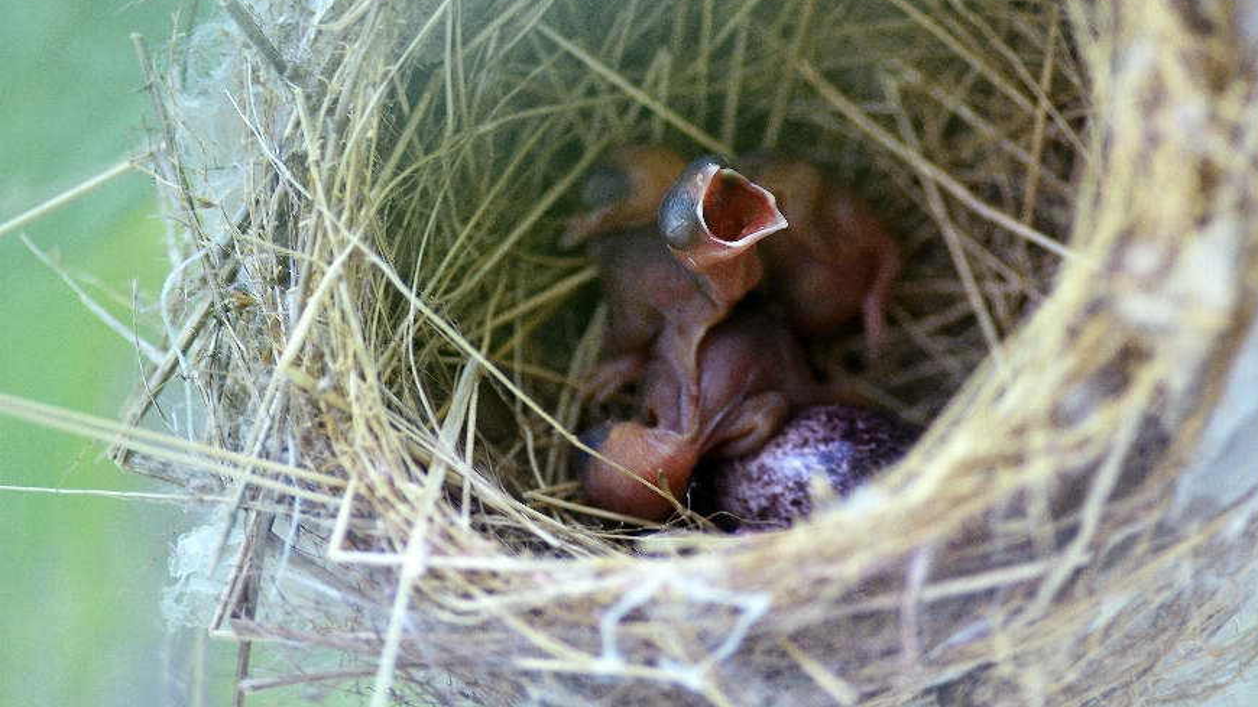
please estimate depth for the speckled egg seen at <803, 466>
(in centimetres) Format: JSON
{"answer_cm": 11.9}
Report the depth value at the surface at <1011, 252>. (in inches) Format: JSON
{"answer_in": 5.1}
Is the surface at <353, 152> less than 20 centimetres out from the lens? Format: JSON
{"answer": true}
